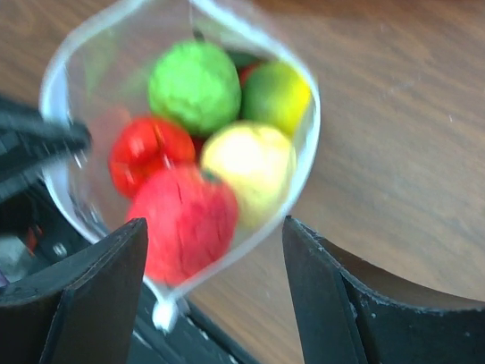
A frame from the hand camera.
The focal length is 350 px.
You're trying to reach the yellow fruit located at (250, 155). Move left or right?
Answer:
Right
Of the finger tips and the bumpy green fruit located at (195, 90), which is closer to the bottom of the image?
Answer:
The finger tips
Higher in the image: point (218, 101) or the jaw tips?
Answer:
Point (218, 101)
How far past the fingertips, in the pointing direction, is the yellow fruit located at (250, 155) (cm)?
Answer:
About 7.7 cm
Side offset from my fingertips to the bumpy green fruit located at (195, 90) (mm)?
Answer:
Left 14 mm
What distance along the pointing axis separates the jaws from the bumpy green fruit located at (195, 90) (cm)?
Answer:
About 12.9 cm
